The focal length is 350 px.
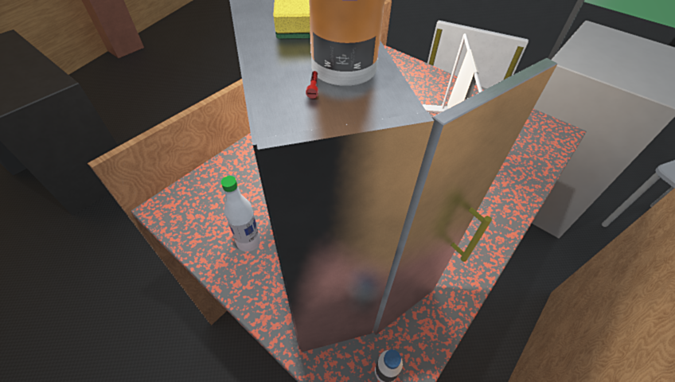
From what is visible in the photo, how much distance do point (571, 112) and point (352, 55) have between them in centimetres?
156.6

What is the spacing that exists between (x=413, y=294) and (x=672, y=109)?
1.304 metres

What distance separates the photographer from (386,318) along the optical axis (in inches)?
27.69

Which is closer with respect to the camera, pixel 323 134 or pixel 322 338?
pixel 323 134

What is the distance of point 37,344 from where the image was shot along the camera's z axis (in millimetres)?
1548

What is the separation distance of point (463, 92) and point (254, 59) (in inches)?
29.67

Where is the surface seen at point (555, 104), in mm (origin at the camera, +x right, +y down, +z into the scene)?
(945, -375, 1538)

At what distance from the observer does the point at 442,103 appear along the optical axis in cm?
121.3

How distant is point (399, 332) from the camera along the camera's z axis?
75.7cm

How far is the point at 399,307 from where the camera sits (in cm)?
71.2

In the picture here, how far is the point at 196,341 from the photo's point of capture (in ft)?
5.147

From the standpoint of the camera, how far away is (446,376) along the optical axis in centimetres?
149.6

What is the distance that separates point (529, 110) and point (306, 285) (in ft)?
1.177

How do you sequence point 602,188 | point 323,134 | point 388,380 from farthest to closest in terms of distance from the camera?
1. point 602,188
2. point 388,380
3. point 323,134

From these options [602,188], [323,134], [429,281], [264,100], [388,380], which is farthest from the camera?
[602,188]

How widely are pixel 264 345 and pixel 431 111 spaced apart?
90.6cm

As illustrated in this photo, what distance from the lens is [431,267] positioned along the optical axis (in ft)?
2.105

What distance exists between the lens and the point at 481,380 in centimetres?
148.9

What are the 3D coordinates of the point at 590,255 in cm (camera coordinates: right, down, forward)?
(134.1, 34.0, 188.1)

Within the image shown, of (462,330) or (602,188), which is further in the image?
(602,188)

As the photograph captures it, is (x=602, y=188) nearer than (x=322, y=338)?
No

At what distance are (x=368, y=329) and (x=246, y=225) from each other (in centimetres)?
34.5

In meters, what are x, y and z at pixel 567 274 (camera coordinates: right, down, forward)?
(1.175, 0.424, 1.808)
